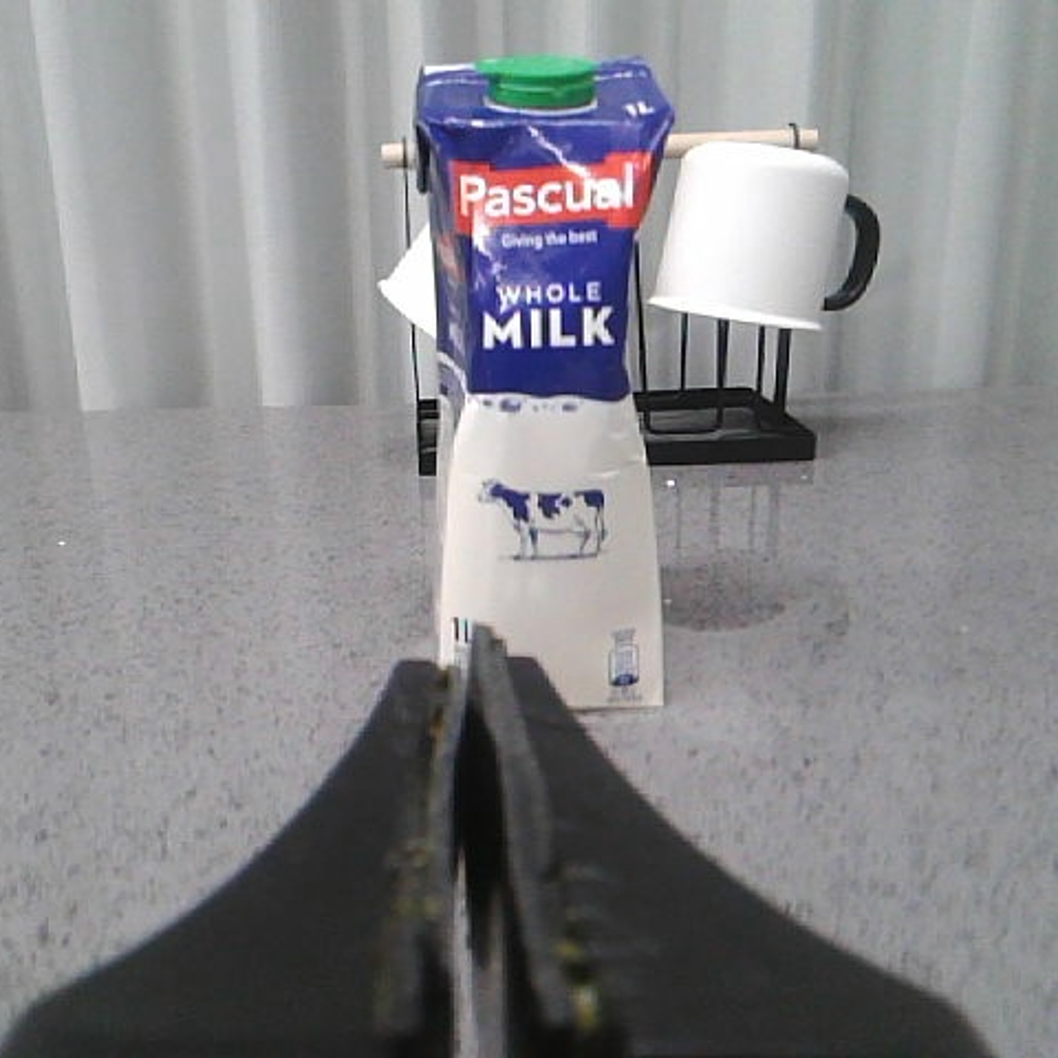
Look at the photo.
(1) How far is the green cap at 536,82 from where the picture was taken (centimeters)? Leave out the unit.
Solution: 30.5
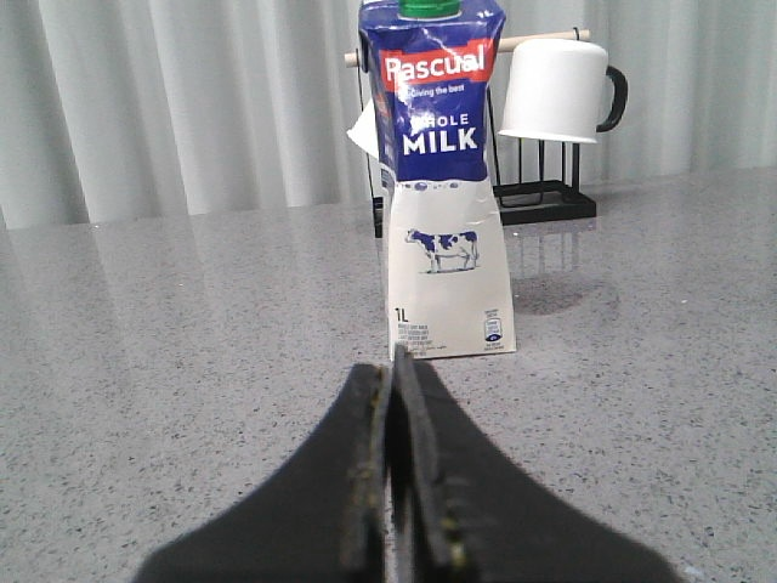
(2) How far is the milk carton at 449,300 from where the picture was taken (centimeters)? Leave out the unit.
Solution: 33.6
